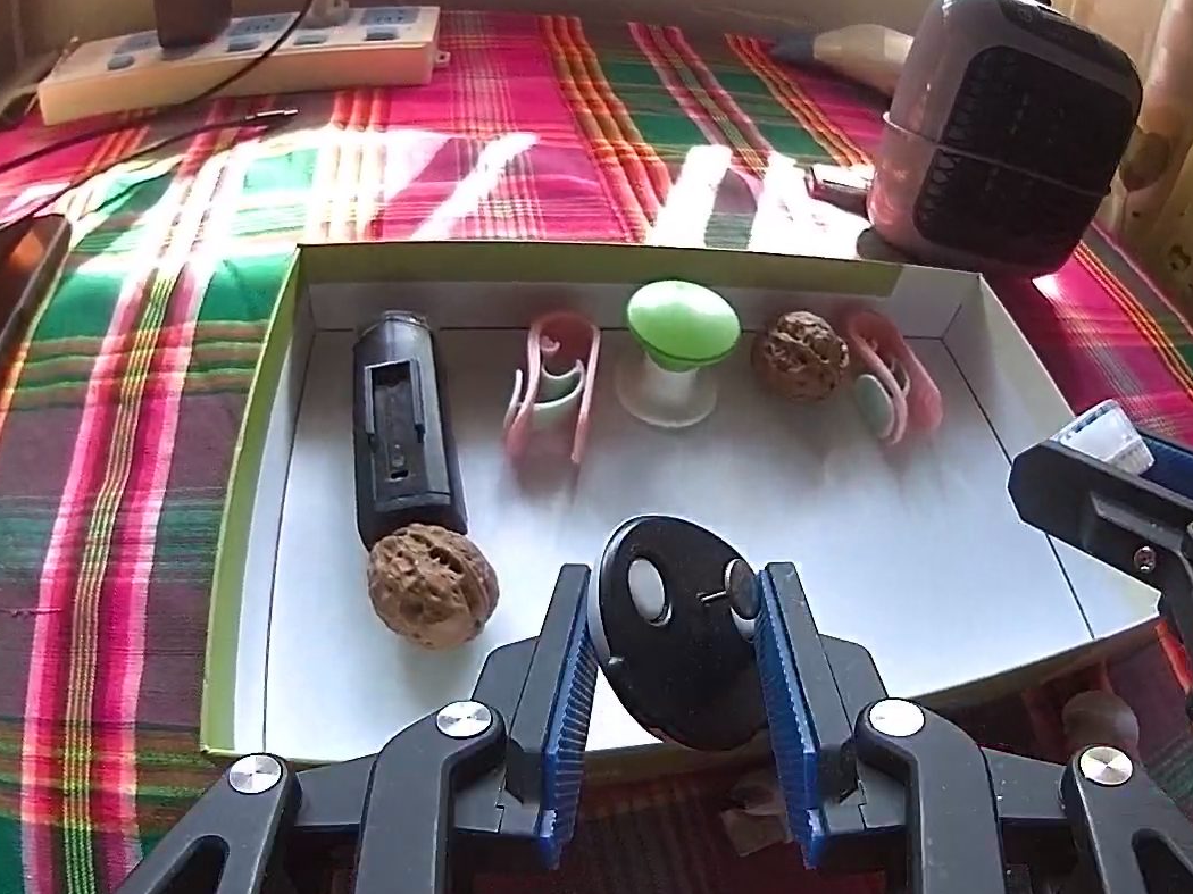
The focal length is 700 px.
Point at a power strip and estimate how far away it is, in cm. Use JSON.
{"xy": [382, 47], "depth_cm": 31.1}
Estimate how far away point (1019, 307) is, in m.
0.310
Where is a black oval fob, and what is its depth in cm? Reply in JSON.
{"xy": [678, 662], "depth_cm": 10.3}
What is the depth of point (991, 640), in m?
0.183
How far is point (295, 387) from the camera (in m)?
0.180
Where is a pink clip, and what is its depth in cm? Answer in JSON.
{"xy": [552, 385], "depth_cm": 19.3}
